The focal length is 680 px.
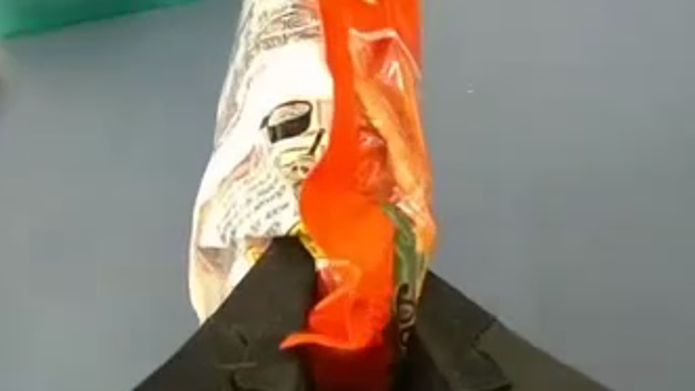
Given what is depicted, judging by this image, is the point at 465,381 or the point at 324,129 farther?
the point at 324,129

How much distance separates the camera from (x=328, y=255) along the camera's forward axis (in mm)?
86

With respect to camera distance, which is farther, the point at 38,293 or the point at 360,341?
the point at 38,293

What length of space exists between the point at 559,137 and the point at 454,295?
232 mm

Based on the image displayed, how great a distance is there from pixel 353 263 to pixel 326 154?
0.053ft

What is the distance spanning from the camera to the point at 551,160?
293 millimetres

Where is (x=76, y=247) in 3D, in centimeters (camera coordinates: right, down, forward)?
(-12.6, 2.4, 30.7)

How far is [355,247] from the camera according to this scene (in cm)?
8.7

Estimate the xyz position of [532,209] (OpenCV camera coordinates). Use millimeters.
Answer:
(72, 5, 280)

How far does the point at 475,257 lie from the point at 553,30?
13.8cm

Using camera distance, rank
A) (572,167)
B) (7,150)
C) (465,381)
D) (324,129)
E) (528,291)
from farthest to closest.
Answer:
(7,150)
(572,167)
(528,291)
(324,129)
(465,381)

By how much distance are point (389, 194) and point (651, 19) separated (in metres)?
0.29

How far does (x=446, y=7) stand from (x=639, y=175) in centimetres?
14.2

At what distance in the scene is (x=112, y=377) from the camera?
0.26 metres

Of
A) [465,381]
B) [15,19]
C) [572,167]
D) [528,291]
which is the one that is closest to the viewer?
[465,381]

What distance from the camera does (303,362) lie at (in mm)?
69

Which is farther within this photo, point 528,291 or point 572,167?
point 572,167

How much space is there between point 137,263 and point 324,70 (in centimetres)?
22.1

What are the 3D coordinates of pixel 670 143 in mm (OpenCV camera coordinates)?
(129, -21, 289)

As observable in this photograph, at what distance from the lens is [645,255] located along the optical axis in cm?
26.0

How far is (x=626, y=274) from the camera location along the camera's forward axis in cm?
25.6

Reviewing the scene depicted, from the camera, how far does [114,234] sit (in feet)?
1.01

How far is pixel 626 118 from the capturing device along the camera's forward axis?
30.1 cm
